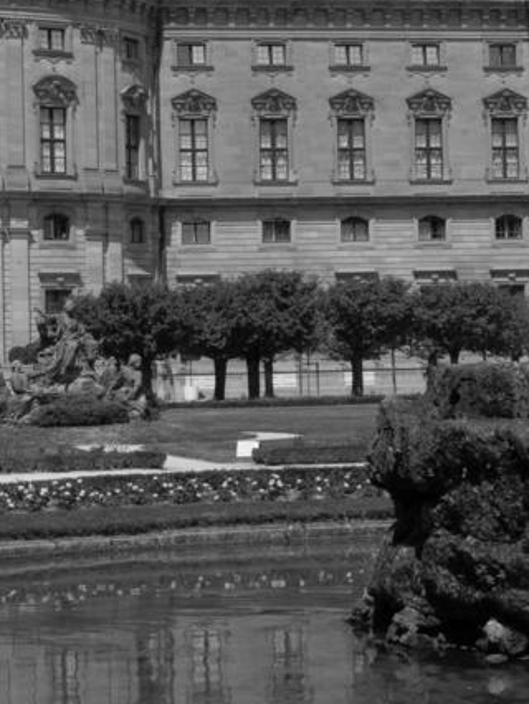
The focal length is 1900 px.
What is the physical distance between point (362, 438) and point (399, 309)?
85.9ft

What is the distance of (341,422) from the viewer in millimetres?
52737

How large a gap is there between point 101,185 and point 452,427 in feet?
195

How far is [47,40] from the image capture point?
76.4 meters

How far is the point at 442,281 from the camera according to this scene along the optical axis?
77101 millimetres

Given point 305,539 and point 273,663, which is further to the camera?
point 305,539

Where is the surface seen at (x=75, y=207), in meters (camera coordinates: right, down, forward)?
(-7.75, -5.92, 77.36)

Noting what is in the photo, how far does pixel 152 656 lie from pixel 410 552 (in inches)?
115

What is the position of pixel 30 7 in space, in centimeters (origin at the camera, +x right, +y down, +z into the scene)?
(-941, -1388, 7562)

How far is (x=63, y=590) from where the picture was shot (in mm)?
24749

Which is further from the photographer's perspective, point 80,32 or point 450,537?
point 80,32

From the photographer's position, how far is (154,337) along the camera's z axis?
6626 centimetres

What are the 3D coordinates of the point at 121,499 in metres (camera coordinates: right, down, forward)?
(-2.40, 2.48, 31.87)

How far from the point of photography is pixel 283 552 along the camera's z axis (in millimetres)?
28588

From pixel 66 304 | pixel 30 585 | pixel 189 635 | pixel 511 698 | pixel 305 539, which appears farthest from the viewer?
pixel 66 304

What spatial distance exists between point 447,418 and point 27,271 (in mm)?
57399

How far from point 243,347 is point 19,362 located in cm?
1443

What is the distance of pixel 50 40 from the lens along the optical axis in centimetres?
7660

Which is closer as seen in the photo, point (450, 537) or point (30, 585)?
point (450, 537)

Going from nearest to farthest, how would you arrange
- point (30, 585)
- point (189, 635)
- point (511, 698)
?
point (511, 698) < point (189, 635) < point (30, 585)

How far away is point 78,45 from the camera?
77.1 metres

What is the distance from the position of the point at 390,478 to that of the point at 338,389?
58.5 metres

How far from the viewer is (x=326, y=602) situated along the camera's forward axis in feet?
77.0
